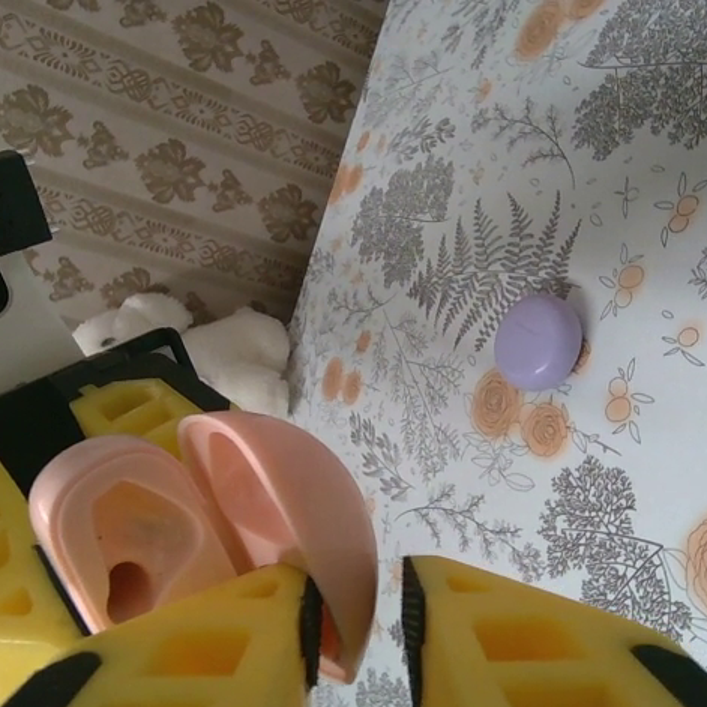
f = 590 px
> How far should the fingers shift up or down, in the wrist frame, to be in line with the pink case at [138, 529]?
up: 1.3 centimetres
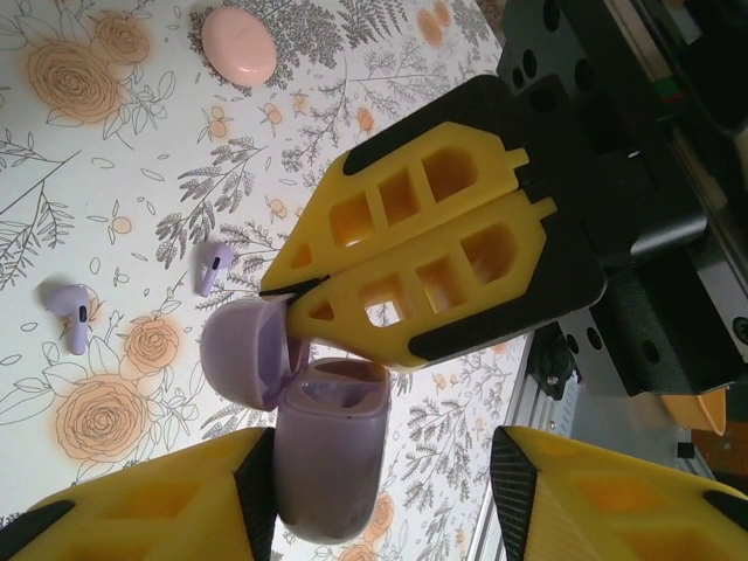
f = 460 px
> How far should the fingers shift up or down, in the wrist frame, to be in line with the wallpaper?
up: 2.4 centimetres
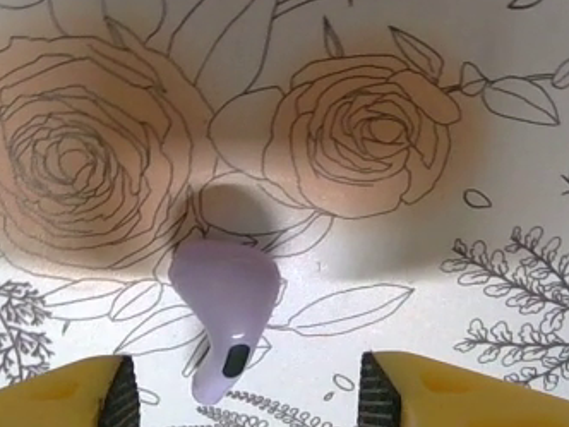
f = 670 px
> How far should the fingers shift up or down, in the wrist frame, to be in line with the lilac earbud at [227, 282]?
up: 0.8 centimetres
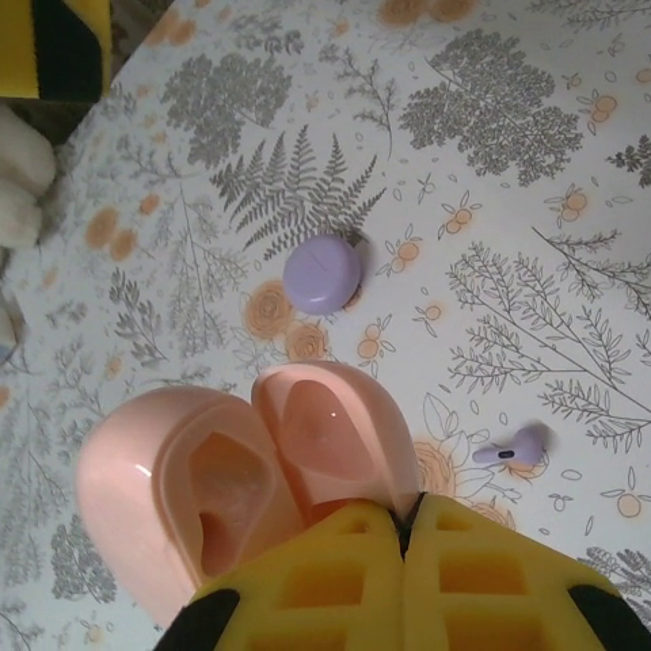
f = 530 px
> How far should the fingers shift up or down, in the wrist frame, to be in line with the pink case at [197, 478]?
up: 2.3 centimetres
